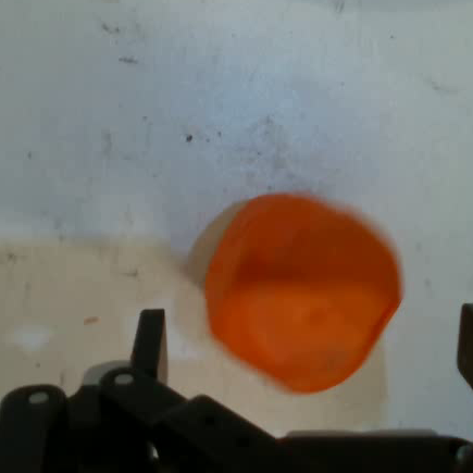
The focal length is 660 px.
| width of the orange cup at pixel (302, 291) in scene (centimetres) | 6.5 |
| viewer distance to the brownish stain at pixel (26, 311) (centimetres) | 24.7 |
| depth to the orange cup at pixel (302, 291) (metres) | 0.213 |
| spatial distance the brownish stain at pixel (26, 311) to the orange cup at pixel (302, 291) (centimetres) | 10.4 |
